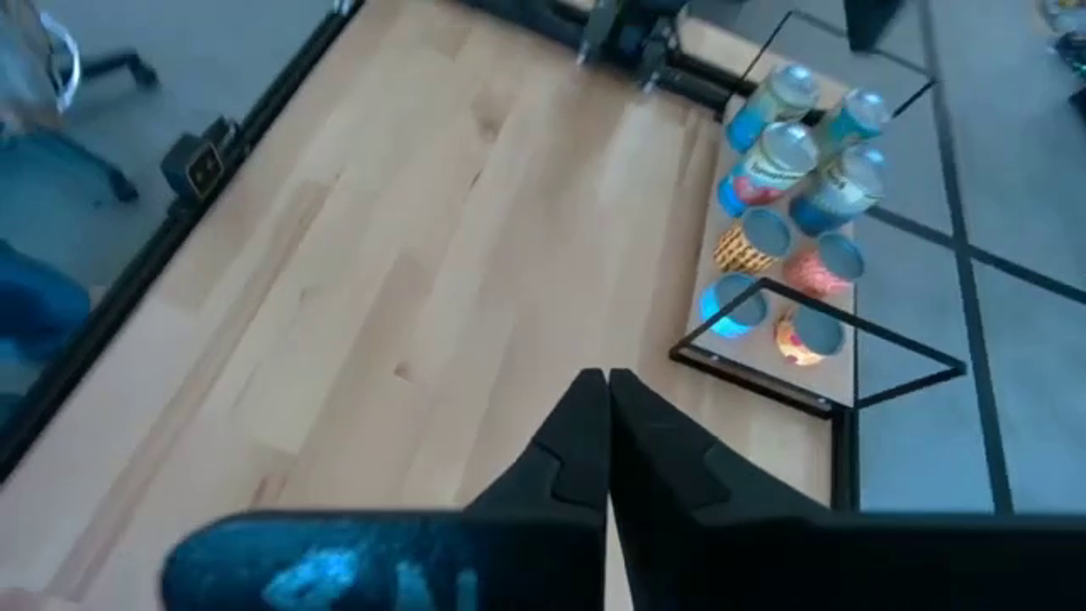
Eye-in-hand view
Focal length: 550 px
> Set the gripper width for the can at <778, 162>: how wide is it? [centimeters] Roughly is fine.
6 cm wide.
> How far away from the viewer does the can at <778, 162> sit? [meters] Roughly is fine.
It's 0.59 m away.
